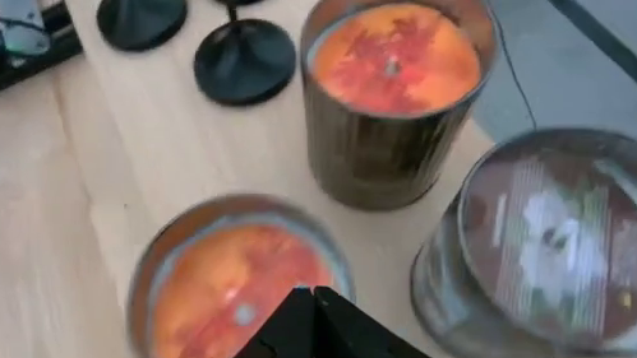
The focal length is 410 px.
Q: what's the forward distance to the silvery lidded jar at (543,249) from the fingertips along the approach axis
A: Approx. 0.030 m.
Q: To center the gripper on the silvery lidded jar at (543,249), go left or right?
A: Right.
